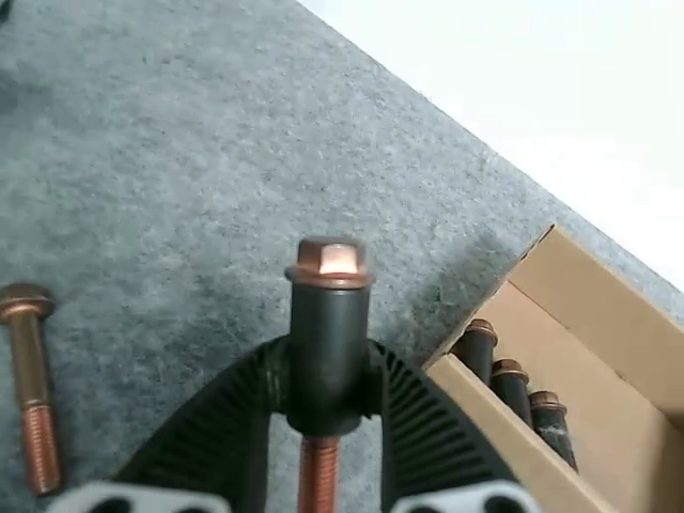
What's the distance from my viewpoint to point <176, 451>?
82 mm
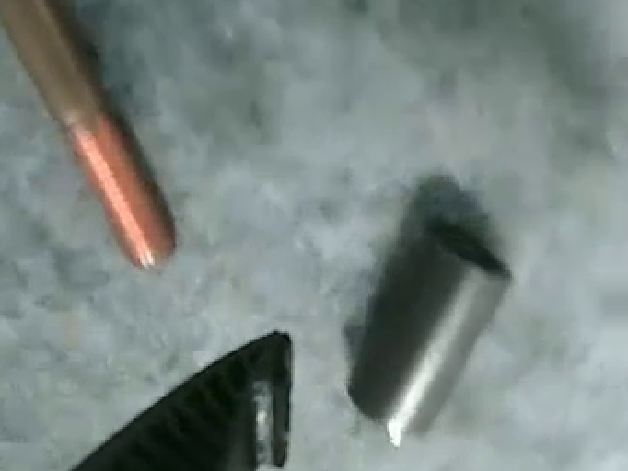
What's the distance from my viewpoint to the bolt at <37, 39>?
134 mm
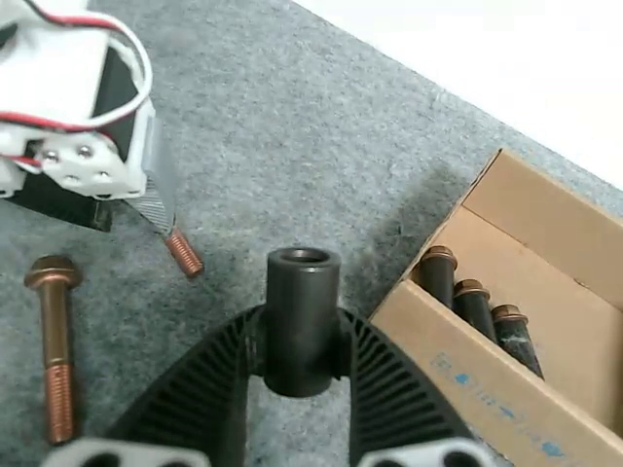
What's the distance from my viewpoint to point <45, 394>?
159 mm
